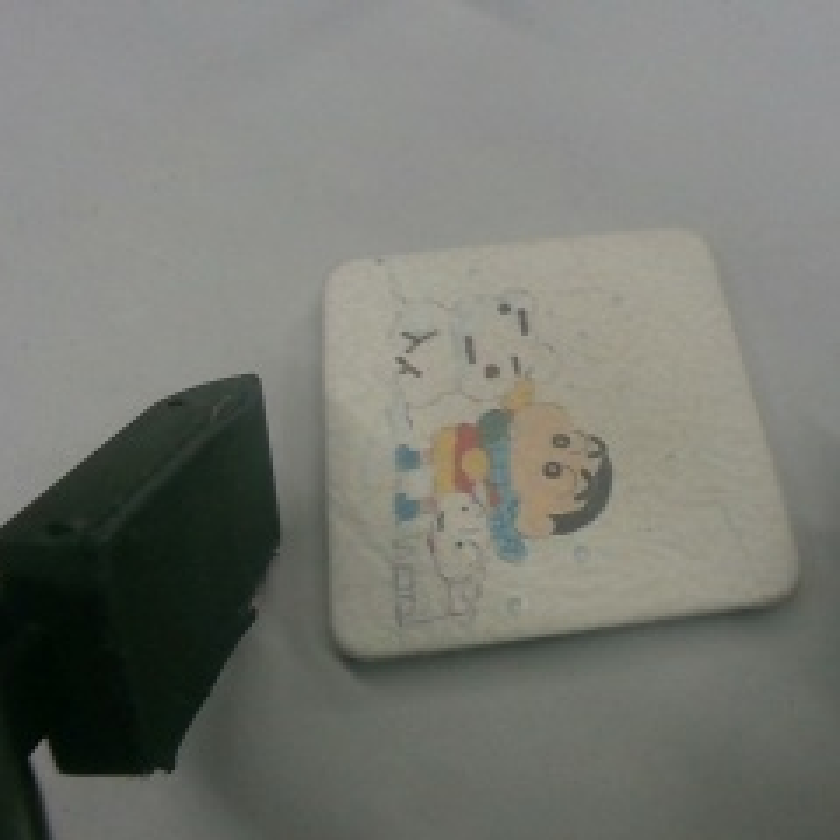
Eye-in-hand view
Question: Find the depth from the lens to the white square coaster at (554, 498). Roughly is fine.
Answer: 10 cm.

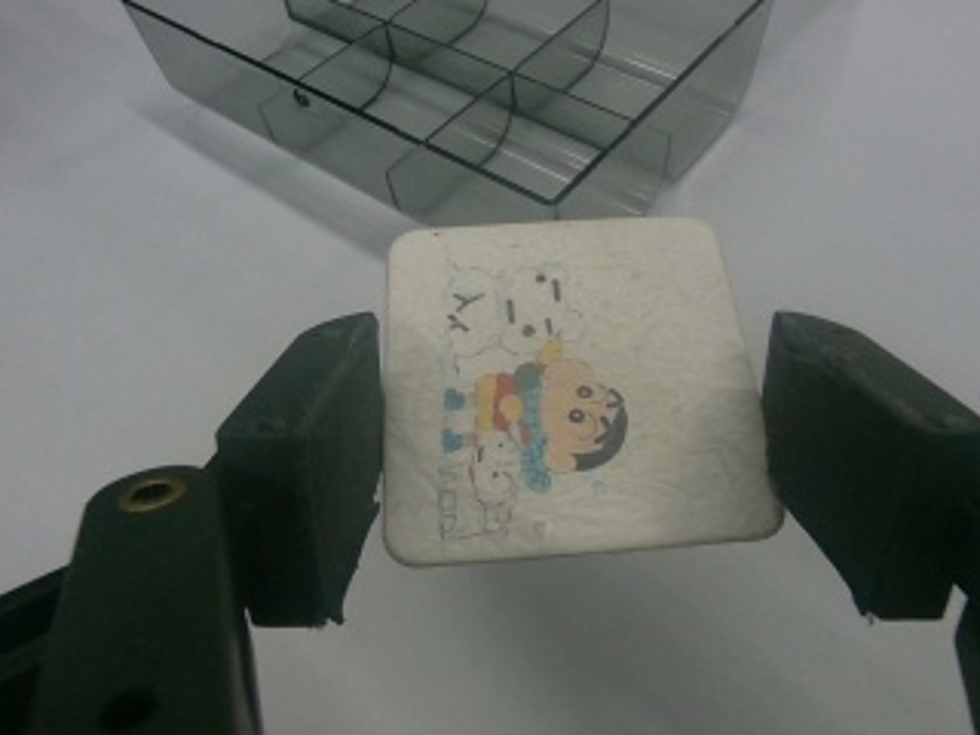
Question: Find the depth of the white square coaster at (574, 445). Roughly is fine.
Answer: 9 cm.

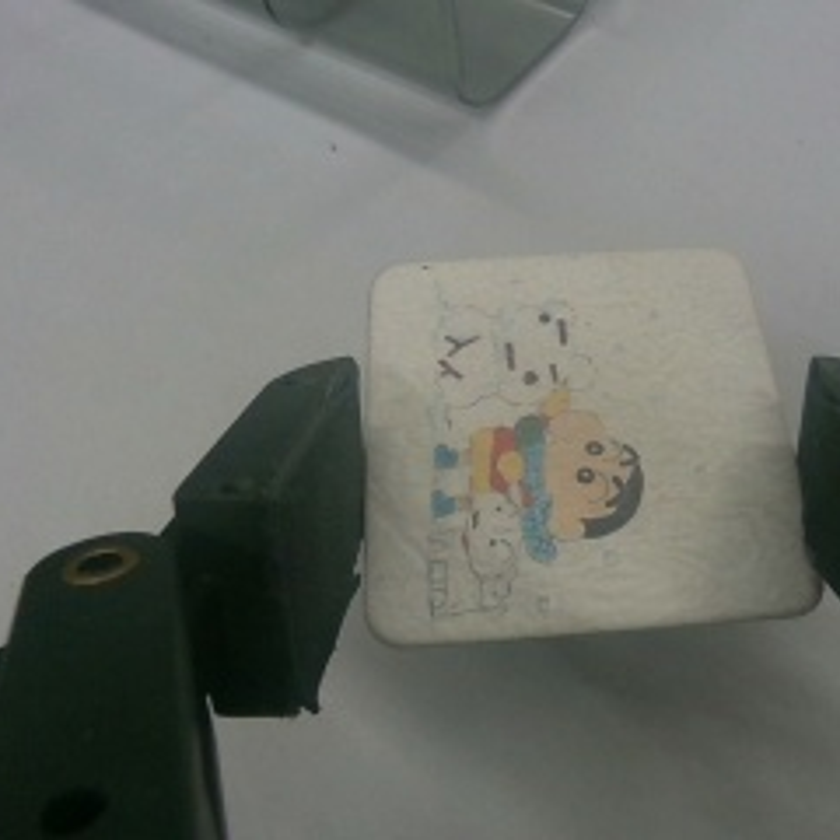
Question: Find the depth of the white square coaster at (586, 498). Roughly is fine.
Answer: 9 cm.

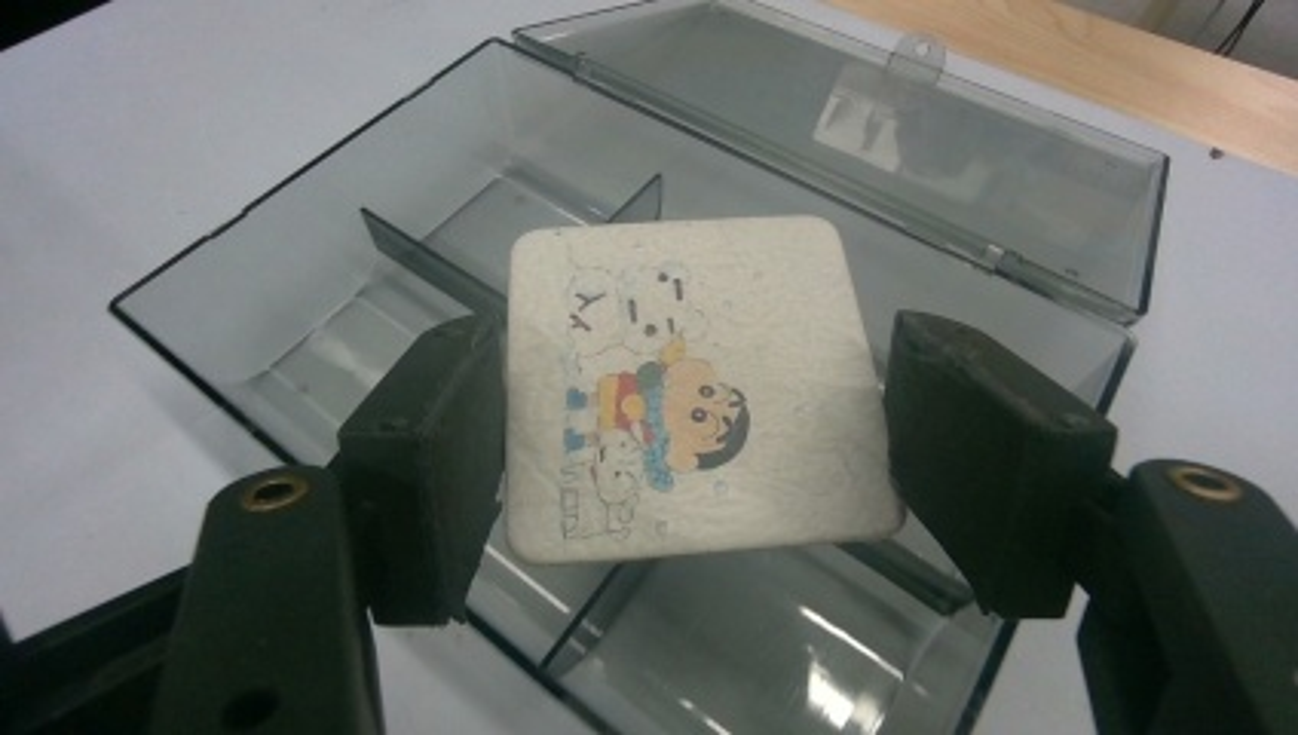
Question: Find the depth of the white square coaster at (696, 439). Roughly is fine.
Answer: 9 cm.

